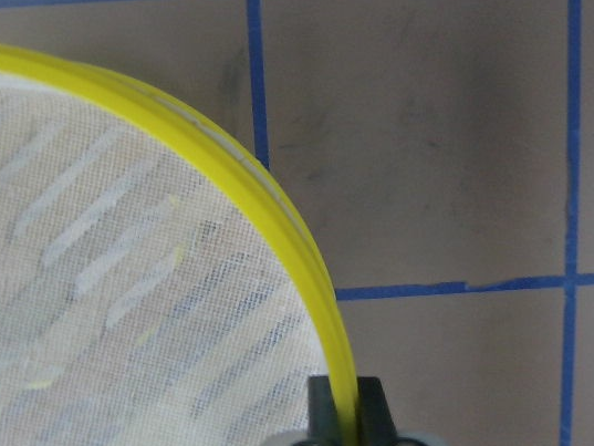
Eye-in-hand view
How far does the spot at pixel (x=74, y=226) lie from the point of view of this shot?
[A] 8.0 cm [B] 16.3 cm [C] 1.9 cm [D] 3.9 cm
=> [B] 16.3 cm
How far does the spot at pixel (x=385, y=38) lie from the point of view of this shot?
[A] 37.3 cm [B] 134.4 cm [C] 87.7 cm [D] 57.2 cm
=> [A] 37.3 cm
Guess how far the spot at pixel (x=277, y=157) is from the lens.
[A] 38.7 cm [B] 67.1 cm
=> [A] 38.7 cm
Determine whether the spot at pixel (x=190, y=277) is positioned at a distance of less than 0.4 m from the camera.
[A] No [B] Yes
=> [B] Yes
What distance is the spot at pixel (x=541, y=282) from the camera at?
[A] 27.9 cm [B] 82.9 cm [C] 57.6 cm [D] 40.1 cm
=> [D] 40.1 cm
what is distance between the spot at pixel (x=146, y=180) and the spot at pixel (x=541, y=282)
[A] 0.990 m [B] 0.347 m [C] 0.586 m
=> [B] 0.347 m
